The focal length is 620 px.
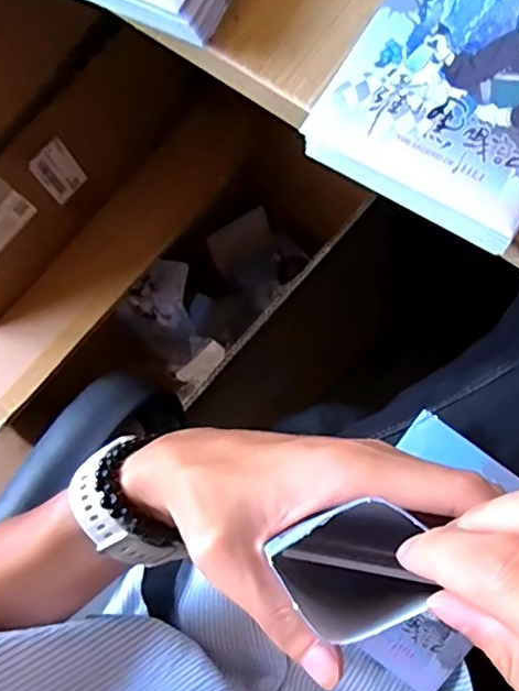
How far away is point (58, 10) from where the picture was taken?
63.6 cm

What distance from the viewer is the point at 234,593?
0.673ft

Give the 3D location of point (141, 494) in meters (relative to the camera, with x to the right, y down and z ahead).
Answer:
(-0.050, 0.067, 0.272)

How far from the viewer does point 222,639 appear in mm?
381

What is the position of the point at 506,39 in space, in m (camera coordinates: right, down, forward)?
(0.114, -0.135, 0.292)

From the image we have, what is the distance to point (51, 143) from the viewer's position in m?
0.723

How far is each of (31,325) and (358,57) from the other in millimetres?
587

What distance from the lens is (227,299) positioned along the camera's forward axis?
3.503 feet

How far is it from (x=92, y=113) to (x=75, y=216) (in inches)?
4.92

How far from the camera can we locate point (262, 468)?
0.761ft

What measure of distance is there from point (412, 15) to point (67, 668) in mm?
351

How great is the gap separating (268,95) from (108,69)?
1.368 ft

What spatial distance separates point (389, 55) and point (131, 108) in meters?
0.514

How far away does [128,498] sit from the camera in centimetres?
27.6

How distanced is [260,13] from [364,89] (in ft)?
0.301

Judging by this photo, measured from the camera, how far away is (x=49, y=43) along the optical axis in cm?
64.9

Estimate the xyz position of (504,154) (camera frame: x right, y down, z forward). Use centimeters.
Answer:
(10.9, -8.1, 27.5)

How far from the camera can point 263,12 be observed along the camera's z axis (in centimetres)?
35.6
